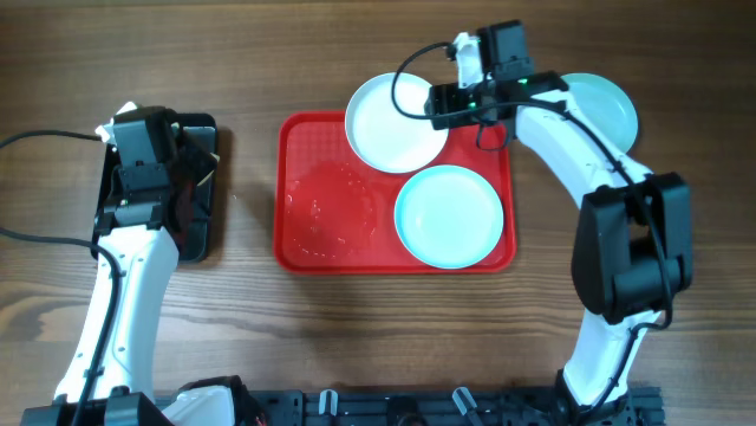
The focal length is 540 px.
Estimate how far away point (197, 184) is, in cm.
72.6
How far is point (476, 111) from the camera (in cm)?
77.9
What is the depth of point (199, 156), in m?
0.713
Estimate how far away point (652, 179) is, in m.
0.493
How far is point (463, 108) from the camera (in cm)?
80.7
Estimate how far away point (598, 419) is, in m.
0.690
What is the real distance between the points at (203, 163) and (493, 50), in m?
0.410
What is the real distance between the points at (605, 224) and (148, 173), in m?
0.467
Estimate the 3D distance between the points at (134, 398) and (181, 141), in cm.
38.5
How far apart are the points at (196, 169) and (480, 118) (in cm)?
40.6
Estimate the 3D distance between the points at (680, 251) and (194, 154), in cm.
57.4
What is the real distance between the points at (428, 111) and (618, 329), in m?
0.473
